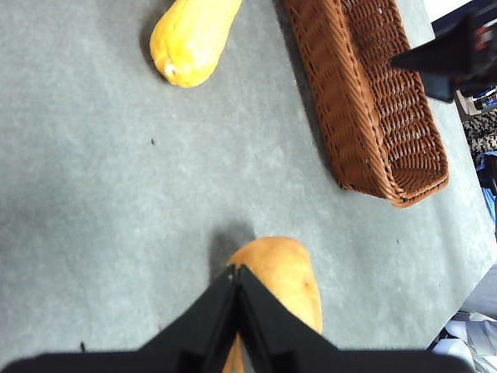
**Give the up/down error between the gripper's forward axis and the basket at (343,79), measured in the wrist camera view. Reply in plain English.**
That's 53 mm up, gripper frame.

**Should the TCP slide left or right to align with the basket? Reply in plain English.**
Hmm, right.

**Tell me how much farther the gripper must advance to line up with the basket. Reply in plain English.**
Estimated 264 mm.

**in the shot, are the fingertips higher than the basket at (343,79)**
No.

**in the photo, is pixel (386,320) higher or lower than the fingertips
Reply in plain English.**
In the photo, pixel (386,320) appears lower than the fingertips.

